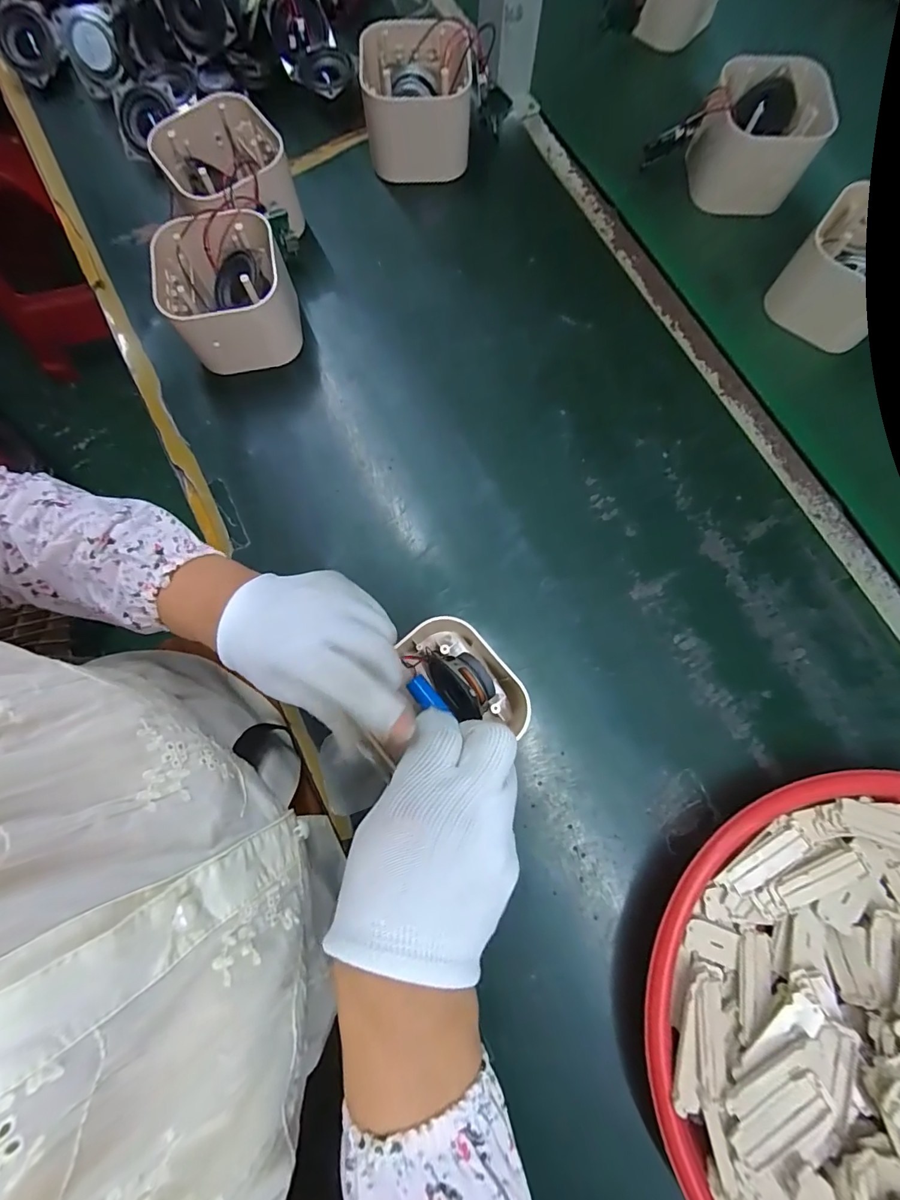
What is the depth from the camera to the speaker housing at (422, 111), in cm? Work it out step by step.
Opposite edges: (414, 18), (414, 184)
Real span parallel to the image plane ≈ 14.2 cm
Apparent span = 184 - 18 = 166 px
Focal length ≈ 450 px
Depth = focal length × real span / apparent span = 450 × 14.2 / 166 = 38.5 cm
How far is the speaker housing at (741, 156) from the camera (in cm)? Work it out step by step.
Opposite edges: (762, 55), (762, 216)
Real span parallel to the image plane ≈ 14.1 cm
Apparent span = 216 - 55 = 161 px
Depth = focal length × real span / apparent span = 450 × 14.1 / 161 = 39.4 cm
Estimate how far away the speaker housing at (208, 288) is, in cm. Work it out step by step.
Opposite edges: (230, 209), (230, 376)
Real span parallel to the image plane ≈ 13.0 cm
Apparent span = 376 - 209 = 167 px
Depth = focal length × real span / apparent span = 450 × 13.0 / 167 = 35.0 cm
